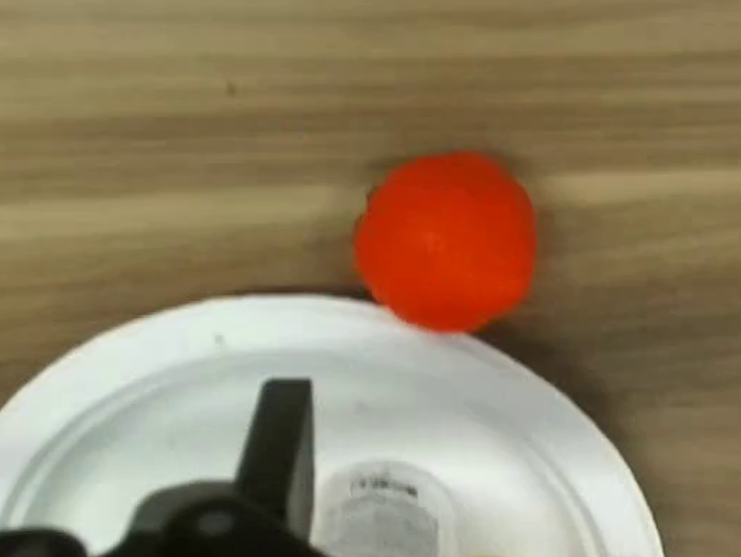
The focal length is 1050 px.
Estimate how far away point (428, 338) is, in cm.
27.8
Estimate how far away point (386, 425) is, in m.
0.309
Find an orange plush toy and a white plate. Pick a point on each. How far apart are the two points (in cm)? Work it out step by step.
Orange plush toy: at (447, 241), depth ≈ 24.4 cm
White plate: at (123, 410), depth ≈ 30.4 cm
Difference across the image ≈ 10.2 cm
Depth difference = 30.4 - 24.4 = 6.0 cm
Straight-line distance = sqrt(difference across the image^2 + depth difference^2) = sqrt(10.2^2 + 6.0^2) = 11.8 cm
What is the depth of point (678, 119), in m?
0.278
